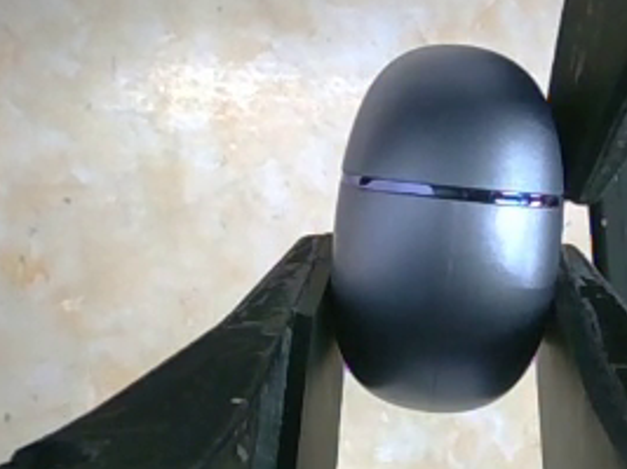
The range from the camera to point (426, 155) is 11 cm.
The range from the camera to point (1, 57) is 31 cm.
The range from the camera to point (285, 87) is 35 cm.
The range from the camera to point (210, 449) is 8 cm.
